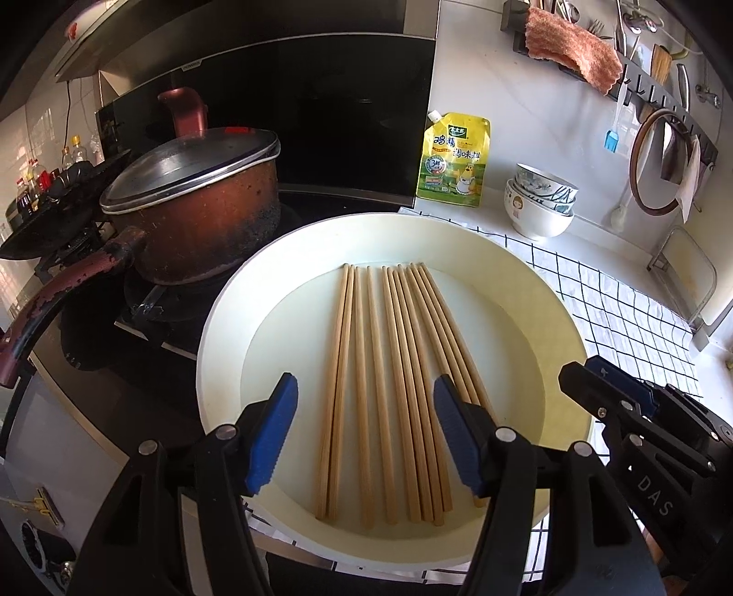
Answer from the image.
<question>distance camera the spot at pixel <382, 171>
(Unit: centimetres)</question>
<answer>Estimated at 43.1 centimetres.</answer>
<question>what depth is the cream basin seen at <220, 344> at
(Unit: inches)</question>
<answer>6.9 inches from the camera.</answer>
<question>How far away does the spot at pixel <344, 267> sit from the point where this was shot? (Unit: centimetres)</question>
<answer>I'd estimate 28.6 centimetres.</answer>
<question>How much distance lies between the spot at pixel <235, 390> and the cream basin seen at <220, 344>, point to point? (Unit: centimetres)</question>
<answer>I'd say 3.8 centimetres.</answer>
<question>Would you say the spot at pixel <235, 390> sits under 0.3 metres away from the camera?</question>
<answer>Yes.</answer>
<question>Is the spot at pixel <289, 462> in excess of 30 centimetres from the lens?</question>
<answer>No.</answer>
